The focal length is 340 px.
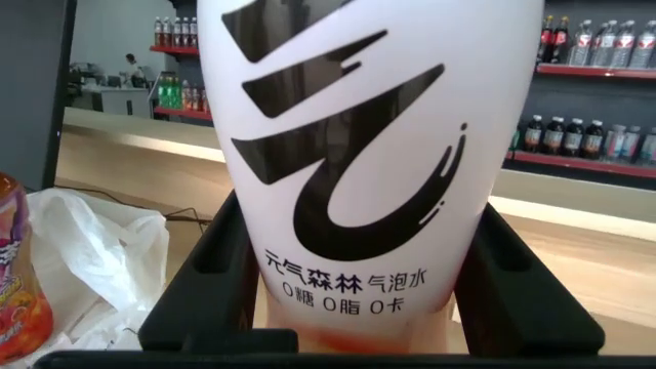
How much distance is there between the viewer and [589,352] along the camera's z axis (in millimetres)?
62

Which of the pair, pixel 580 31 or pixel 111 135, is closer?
pixel 111 135

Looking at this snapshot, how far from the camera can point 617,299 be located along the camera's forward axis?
0.437m

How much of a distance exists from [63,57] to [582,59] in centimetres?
190.4

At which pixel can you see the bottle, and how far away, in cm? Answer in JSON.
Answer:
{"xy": [370, 154], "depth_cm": 5.8}

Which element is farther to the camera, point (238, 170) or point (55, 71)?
point (55, 71)

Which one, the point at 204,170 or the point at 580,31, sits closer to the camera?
the point at 204,170

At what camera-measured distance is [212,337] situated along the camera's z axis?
2.48 inches

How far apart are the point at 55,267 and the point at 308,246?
0.433 metres

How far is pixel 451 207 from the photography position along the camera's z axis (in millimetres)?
67

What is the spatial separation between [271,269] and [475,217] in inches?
1.94

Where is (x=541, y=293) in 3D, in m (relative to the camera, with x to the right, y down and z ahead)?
(0.045, 0.023, 0.070)

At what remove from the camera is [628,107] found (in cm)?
162.6

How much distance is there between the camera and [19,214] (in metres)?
0.319

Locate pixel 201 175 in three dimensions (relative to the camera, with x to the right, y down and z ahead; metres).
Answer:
(-0.241, -0.016, 0.649)

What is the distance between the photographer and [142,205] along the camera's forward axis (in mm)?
694

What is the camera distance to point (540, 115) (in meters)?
1.787

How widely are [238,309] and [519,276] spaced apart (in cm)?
6.3
